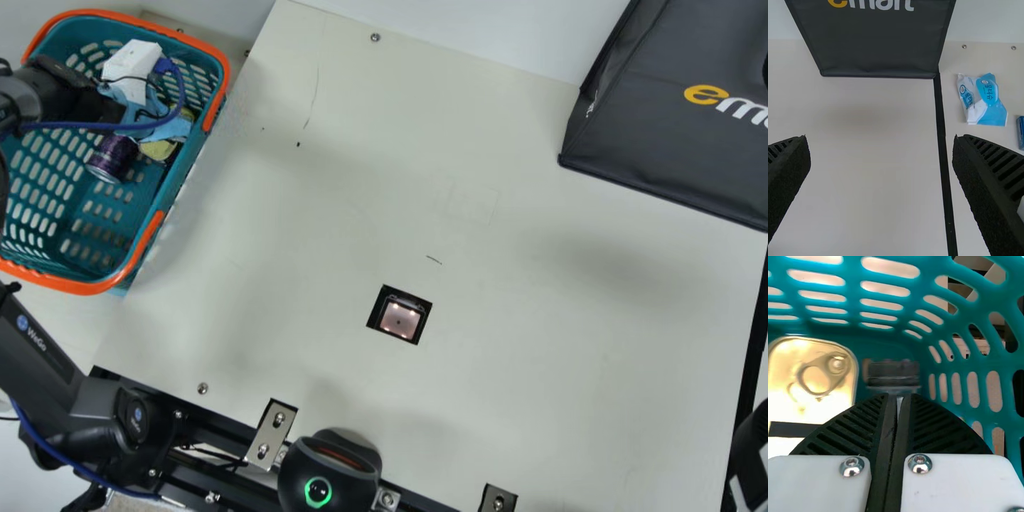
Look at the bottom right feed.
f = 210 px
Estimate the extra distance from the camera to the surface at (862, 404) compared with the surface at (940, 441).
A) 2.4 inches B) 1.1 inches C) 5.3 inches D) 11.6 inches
B

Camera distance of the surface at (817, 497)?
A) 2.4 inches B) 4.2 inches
A

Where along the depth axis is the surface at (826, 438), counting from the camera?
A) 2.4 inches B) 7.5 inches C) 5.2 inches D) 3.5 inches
D

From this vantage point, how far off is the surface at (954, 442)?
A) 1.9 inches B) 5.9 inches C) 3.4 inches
C

